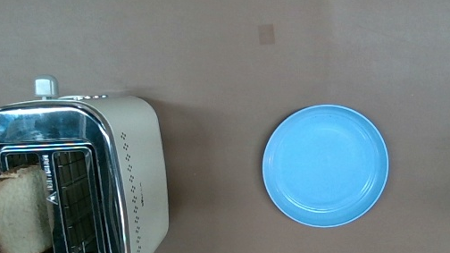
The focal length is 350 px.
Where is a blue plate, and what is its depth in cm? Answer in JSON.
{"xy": [326, 159], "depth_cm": 56.1}
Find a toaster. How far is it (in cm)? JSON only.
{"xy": [96, 146], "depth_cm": 37.8}
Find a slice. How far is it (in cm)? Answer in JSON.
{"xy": [14, 206], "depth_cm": 36.8}
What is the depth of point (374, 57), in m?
0.540
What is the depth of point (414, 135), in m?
0.561
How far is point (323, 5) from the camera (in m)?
0.526
